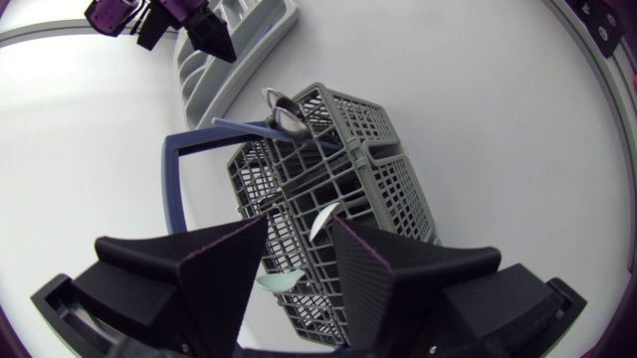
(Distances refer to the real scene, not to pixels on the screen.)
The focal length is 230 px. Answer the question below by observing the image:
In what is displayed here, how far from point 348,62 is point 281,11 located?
173mm

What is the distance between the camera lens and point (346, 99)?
17.7 cm

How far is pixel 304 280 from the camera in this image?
6.94 inches

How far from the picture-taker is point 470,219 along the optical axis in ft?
0.615

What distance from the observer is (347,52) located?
0.259 meters

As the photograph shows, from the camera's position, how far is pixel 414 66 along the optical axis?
210mm

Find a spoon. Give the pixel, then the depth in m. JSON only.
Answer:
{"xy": [282, 104], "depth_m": 0.149}

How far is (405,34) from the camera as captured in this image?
20.9 centimetres

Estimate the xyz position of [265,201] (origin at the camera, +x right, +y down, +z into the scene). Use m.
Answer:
(-0.041, 0.036, 0.203)

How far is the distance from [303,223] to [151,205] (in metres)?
0.629

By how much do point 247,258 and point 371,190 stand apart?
0.277 ft

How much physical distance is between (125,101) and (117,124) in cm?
11.9

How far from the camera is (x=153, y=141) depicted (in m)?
0.670

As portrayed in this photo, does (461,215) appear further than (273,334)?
No

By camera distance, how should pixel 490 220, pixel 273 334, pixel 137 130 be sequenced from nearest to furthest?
1. pixel 490 220
2. pixel 273 334
3. pixel 137 130

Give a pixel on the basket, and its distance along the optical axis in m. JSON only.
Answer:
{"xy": [347, 163], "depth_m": 0.148}

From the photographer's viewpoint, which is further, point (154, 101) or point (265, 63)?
point (154, 101)

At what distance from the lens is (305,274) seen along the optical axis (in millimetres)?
177

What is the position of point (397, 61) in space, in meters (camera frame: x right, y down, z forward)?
(0.099, -0.113, 0.221)
